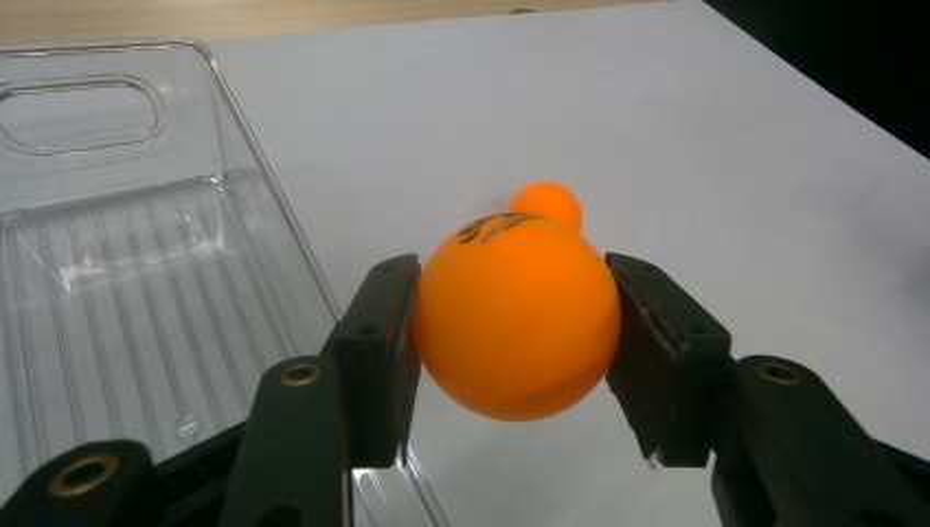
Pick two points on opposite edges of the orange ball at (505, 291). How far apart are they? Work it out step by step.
Actual size ≈ 3.4 cm
Opposite edges: (472, 224), (564, 408)
Size in the image = √((564 − 472)² + (408 − 224)²) = 206 px
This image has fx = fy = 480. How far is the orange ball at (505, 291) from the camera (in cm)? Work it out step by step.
Depth = focal length × actual size ÷ size in the image = 480 × 3.4 ÷ 206 = 7.9 cm
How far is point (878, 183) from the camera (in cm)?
41.6
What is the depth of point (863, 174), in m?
0.418
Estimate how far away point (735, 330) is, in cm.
27.0
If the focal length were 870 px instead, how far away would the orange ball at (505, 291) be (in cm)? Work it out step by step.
Depth = focal length × actual size ÷ size in the image = 870 × 3.4 ÷ 206 = 14.4 cm
